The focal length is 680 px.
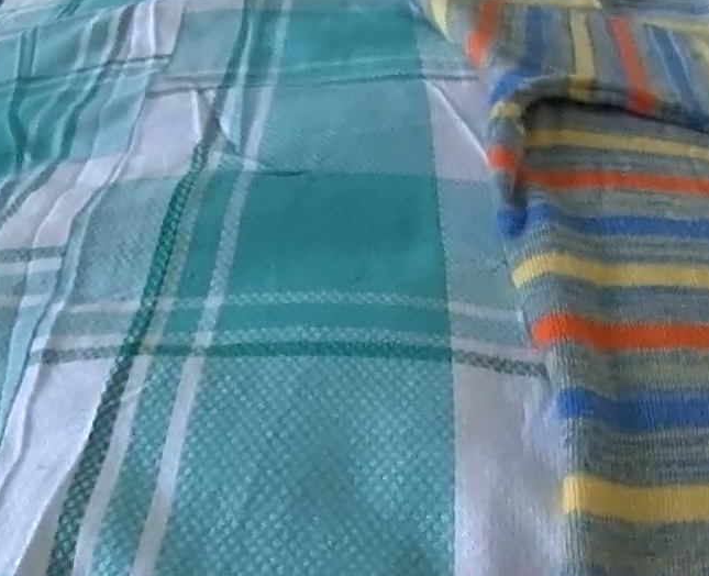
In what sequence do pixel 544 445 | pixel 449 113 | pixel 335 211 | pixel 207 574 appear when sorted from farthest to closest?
pixel 449 113
pixel 335 211
pixel 544 445
pixel 207 574

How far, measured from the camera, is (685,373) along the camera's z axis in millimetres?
181

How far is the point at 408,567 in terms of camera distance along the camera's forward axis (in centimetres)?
14.6

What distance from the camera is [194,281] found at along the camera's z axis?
219 mm

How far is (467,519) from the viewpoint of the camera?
0.15 meters

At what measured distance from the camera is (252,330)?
0.20m

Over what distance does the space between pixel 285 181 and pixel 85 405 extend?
0.380 feet

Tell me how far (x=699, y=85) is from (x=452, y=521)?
27.9 centimetres

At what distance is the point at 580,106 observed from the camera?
0.945 ft

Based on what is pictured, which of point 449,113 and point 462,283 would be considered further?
point 449,113

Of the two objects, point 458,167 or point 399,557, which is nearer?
point 399,557

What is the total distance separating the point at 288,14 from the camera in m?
0.38

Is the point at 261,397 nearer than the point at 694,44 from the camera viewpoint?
Yes

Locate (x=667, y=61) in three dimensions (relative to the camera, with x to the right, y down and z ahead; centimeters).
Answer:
(17.4, -13.0, 33.0)

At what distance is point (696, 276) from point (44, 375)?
0.21 m

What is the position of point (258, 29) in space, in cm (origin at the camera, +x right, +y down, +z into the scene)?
(-4.6, -14.8, 36.5)

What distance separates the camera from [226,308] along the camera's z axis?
209 mm

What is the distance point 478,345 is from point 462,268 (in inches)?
1.30

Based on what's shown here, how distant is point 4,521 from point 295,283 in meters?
0.11

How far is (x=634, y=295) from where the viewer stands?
0.671 feet

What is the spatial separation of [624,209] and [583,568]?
14.1 cm

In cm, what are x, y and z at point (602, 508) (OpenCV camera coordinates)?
(6.2, 4.8, 15.1)

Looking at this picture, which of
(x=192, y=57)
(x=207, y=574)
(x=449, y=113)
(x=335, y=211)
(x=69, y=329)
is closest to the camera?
(x=207, y=574)
